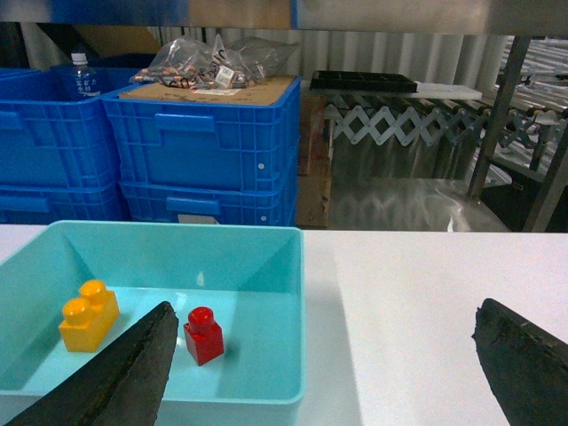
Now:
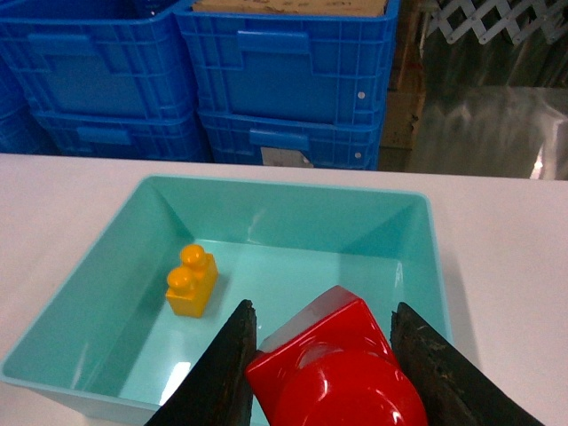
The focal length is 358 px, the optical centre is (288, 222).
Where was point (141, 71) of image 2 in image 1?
[66, 144]
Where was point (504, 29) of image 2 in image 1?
[393, 134]
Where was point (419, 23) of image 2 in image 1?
[325, 127]
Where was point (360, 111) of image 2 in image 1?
[261, 179]
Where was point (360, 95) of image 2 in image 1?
[260, 166]
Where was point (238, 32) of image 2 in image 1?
[156, 114]
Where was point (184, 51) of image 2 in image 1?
[109, 130]
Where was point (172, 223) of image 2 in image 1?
[78, 269]
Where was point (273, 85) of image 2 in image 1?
[187, 158]
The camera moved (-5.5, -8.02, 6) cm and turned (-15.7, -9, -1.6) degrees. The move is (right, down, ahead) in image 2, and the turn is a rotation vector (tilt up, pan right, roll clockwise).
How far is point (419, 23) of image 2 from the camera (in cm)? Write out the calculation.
Same point in image 1: (325, 127)
Lens distortion: small
Without the rotation = (325, 127) rotated by (15.7, 9, 1.6) degrees = (397, 7)
Parallax in x = 397 - 419 = -22 px
Pixels from centre = 397 - 288 = 109 px
Depth = (focal length * move right - pixels from centre * move ahead) / parallax = (358 * (-5.5) - 109 * 6) / (-22) = (-1969 - 654) / (-22) = -2623 / (-22) = 119.2 cm
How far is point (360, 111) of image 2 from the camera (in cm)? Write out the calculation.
Same point in image 1: (261, 179)
Lens distortion: small
Without the rotation = (261, 179) rotated by (15.7, 9, 1.6) degrees = (321, 73)
Parallax in x = 321 - 360 = -39 px
Pixels from centre = 321 - 288 = 33 px
Depth = (focal length * move right - pixels from centre * move ahead) / parallax = (358 * (-5.5) - 33 * 6) / (-39) = (-1969 - 198) / (-39) = -2167 / (-39) = 55.6 cm
